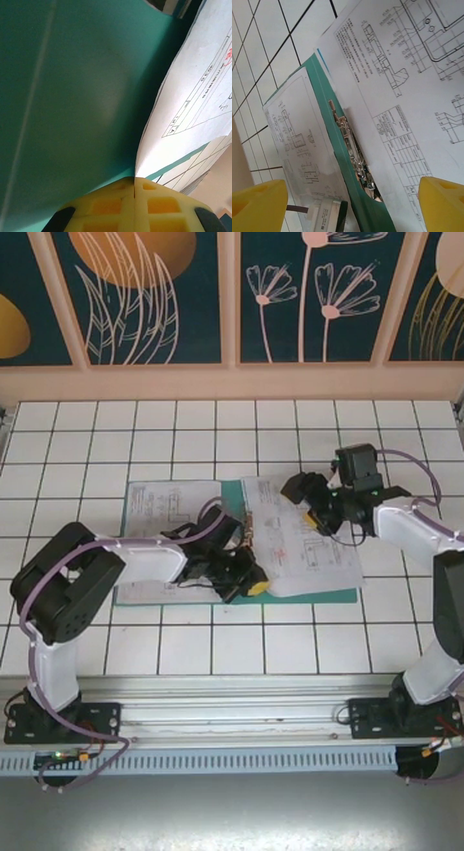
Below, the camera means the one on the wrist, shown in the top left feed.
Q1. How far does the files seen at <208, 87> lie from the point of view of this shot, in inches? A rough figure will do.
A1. Close to 4 inches.

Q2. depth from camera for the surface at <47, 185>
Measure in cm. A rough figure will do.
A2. 7 centimeters or so.

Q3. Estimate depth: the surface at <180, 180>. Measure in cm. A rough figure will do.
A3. It's about 30 centimeters away.

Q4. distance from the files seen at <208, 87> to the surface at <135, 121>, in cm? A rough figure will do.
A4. They're about 5 centimeters apart.

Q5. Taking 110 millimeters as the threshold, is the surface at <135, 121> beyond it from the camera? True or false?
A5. false

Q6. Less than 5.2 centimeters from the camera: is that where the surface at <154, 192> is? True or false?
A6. false

